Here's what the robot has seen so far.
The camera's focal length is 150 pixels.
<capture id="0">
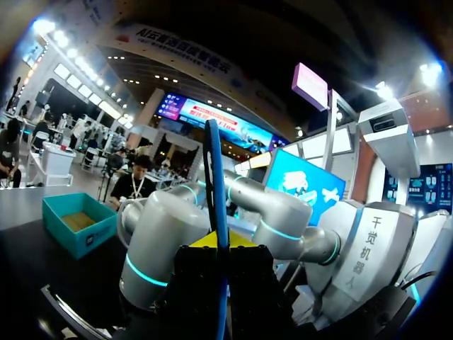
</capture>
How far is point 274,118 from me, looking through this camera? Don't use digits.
Five hundred twenty centimetres

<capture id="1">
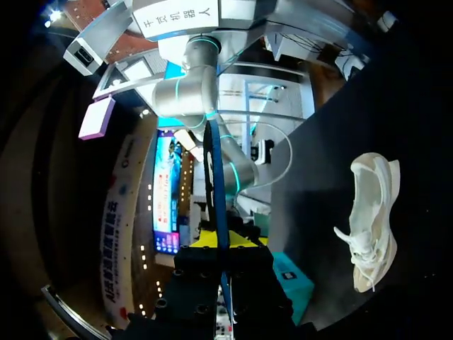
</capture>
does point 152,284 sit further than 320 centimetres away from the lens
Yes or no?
Yes

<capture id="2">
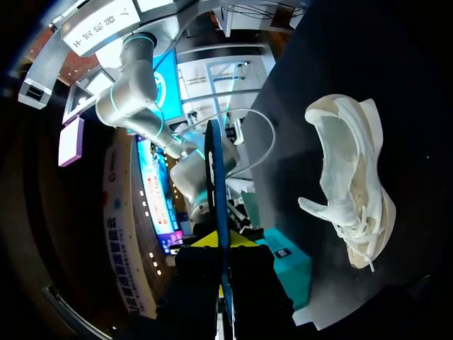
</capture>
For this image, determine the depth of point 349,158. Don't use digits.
Eighteen centimetres

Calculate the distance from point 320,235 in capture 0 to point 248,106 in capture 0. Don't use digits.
Five hundred eighteen centimetres

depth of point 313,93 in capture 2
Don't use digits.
Twenty-seven centimetres

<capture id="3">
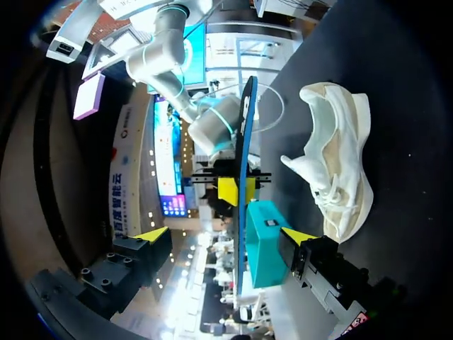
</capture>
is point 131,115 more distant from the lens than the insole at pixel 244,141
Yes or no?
Yes

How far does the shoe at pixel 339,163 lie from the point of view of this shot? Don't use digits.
Sixteen centimetres

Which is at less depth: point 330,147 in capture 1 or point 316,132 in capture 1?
Point 330,147 in capture 1

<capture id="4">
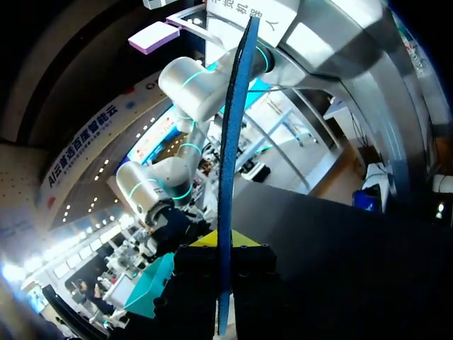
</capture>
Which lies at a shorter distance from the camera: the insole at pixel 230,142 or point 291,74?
The insole at pixel 230,142

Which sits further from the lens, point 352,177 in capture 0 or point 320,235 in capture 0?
Point 352,177 in capture 0

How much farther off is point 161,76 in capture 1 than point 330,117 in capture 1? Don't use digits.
One hundred thirty centimetres

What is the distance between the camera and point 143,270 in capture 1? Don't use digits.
Four hundred ninety-one centimetres

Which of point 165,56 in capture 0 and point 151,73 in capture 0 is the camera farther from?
Point 151,73 in capture 0

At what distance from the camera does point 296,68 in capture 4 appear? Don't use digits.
Thirty-one centimetres

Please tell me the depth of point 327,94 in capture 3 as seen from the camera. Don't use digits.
Sixteen centimetres

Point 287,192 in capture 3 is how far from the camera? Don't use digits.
Fifty-eight centimetres

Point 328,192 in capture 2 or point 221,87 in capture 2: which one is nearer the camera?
Point 328,192 in capture 2

